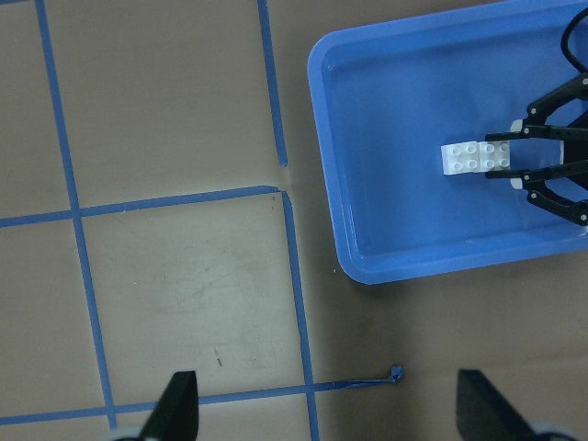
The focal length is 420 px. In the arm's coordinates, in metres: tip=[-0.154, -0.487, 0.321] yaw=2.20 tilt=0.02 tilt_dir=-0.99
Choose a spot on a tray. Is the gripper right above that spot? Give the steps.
Tray: at (413, 231)
Spot straight below the gripper: (312, 242)
Offset right in the picture ≈ 0.116 m
Offset up in the picture ≈ 0.012 m
Picture right, in the arm's axes = (cos(yaw), sin(yaw)) = (cos(2.20), sin(2.20)) = (-0.589, 0.808)
Picture up, in the arm's axes = (-sin(yaw), cos(yaw)) = (-0.808, -0.589)
Move = offset right × picture right + offset up × picture up = 0.116 × (-0.589, 0.808) + 0.012 × (-0.808, -0.589) = (-0.078, 0.087) m
New position = tip + move = (-0.154, -0.487) + (-0.078, 0.087) = (-0.232, -0.400) m
Length of the move = √((-0.078)² + 0.087²) = 0.117 m
Lined up (within 0.02 m)? 0.117 ≥ 0.02, so no
